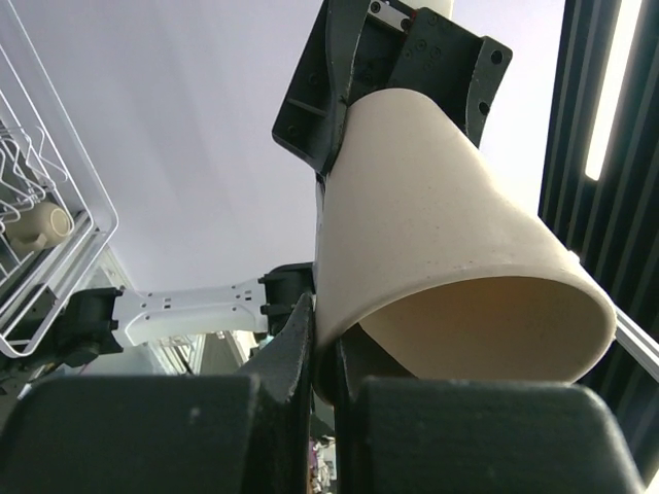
**Question:** Which is at less depth: the surface at (495, 151) or the surface at (350, 153)? Tell me briefly.
**Answer:** The surface at (350, 153).

**Question:** How far off is the surface at (82, 165) from whoever took this picture? Roughly is fine. Tell me briefly.
**Answer:** Depth: 70 centimeters.

**Question:** Need to know how much deeper the surface at (630, 252) is than the surface at (252, 317). Roughly is fine. Tell me briefly.
**Answer:** My estimate is 162 centimeters.

**Question:** Estimate depth: the surface at (486, 356). Roughly is fine. Tell me briefly.
**Answer:** It's 15 centimeters away.

**Question:** What distance separates the surface at (222, 115) from the camera? Roughly is fine. Tell me briefly.
**Answer:** 70 centimeters.

**Question:** Distance from the surface at (222, 115) to the surface at (495, 151)? Roughly is fine. Tell me briefly.
**Answer:** Close to 53 centimeters.

